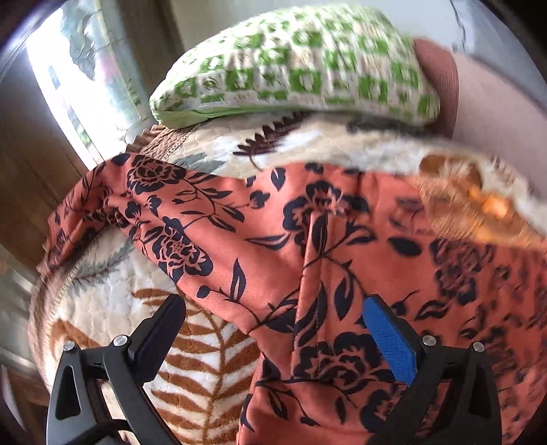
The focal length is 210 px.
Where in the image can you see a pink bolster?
(496, 113)

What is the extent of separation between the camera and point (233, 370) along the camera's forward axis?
121mm

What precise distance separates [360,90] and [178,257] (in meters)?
0.30

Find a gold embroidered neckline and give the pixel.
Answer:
(479, 212)

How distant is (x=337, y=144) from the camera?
247 mm

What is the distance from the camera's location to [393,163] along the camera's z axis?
0.22 meters

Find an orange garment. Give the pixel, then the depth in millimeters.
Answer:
[342,260], 147 millimeters

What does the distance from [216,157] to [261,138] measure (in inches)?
2.80

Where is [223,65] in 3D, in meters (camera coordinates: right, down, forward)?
(-0.075, -0.255, 0.232)

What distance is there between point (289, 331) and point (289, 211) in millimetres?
95

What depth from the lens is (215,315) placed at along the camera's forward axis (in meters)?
0.15

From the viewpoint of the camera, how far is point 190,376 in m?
0.12

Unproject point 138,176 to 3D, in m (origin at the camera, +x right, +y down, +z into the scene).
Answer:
(-0.146, -0.064, 0.188)

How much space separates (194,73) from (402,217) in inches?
13.78

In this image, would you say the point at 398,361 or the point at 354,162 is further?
the point at 354,162

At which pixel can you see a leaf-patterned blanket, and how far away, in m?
(205, 370), 0.121 m

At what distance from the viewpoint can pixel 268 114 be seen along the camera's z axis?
0.31 m

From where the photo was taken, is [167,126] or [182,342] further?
[167,126]

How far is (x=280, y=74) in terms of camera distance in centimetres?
23.1

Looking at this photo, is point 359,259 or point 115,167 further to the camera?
point 115,167

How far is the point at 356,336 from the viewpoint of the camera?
117mm

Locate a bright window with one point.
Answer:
(89, 79)
